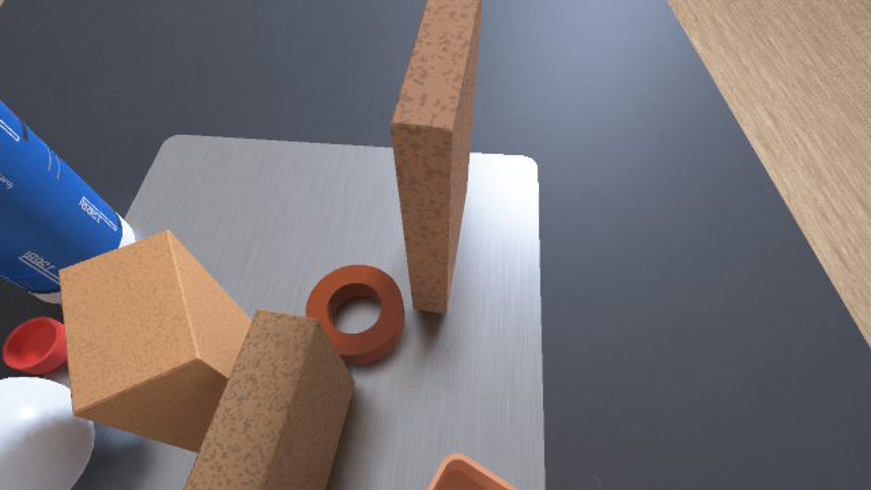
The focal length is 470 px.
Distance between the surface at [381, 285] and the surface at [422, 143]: 5.3 in
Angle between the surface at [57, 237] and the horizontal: 90 degrees
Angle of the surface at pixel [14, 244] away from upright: 0 degrees
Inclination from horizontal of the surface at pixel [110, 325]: 0 degrees
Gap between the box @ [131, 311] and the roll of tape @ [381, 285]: 1.2 in
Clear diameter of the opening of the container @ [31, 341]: 1.0 in
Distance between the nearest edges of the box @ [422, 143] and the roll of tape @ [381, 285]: 0.2 in
